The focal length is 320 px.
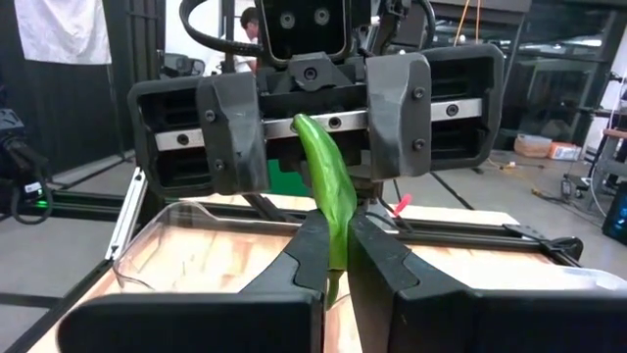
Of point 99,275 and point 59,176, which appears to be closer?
point 99,275

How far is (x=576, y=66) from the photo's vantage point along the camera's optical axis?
14.289ft

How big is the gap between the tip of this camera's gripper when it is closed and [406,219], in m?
0.570

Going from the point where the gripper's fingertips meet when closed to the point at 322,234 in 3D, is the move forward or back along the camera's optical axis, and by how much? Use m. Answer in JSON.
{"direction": "back", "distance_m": 0.023}

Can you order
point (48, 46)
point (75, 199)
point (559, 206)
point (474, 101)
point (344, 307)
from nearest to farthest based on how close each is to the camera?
point (474, 101), point (344, 307), point (75, 199), point (48, 46), point (559, 206)

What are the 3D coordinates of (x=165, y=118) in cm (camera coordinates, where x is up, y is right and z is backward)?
(3.0, -7.8, -16.9)

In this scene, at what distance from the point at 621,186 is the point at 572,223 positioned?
1.481ft

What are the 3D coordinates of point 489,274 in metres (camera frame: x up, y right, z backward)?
(-0.163, 0.289, -0.516)

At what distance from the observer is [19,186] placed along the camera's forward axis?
21.74 inches

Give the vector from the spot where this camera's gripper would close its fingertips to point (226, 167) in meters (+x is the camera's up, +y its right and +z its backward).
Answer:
(0.022, -0.051, -0.044)

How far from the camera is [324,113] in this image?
6.70 inches

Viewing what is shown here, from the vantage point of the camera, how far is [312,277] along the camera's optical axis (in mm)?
64

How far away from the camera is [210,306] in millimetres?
35

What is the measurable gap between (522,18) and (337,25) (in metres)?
5.365

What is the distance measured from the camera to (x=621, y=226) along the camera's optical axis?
253.1 cm

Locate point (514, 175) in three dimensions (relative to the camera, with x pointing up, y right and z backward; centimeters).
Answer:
(-1.6, 262.9, -410.7)

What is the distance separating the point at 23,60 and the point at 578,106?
6.384 metres

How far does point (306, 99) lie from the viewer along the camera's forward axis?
168mm

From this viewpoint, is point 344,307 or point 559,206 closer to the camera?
point 344,307

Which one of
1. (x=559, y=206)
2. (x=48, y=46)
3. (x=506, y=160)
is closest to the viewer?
(x=48, y=46)

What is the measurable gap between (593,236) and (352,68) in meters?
3.320

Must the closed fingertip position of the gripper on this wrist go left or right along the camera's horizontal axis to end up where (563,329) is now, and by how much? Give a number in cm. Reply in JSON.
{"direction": "right", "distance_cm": 1.9}

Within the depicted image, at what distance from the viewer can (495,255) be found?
0.571m

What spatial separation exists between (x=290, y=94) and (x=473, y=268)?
0.498 m

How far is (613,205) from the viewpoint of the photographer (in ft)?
8.616

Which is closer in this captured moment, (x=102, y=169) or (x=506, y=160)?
(x=102, y=169)

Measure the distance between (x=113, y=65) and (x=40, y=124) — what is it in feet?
2.854
